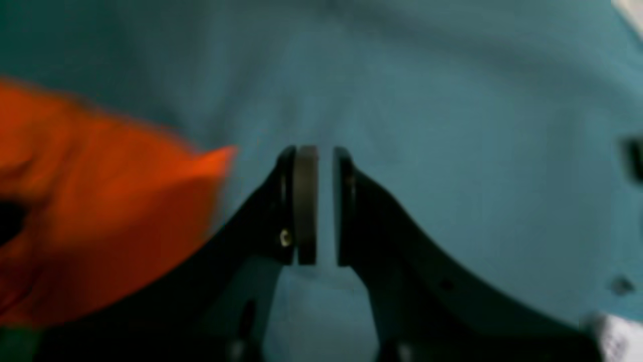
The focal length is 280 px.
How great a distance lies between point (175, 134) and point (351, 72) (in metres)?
0.145

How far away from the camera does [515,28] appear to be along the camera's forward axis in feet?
0.718

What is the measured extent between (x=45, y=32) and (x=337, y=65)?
0.795 feet

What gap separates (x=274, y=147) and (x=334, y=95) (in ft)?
0.204

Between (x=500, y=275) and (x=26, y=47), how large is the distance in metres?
0.415

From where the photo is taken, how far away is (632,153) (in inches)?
8.29

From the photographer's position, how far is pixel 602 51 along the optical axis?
217 millimetres

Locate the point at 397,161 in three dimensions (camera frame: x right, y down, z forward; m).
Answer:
(0.057, -0.015, 0.210)

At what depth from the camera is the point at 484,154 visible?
0.690 ft

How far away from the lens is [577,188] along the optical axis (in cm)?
20.8

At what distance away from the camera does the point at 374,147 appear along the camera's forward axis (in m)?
0.211

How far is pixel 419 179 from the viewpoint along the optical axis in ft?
0.684

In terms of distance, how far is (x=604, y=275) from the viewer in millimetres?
202

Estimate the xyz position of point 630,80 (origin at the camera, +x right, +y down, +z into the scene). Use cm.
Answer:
(24.7, -8.1, 21.5)

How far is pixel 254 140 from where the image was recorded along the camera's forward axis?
0.692 feet

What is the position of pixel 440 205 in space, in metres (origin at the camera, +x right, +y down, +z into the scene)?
(0.089, 0.018, 0.207)

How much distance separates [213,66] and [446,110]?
0.186 m

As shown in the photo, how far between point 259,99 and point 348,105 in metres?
0.069
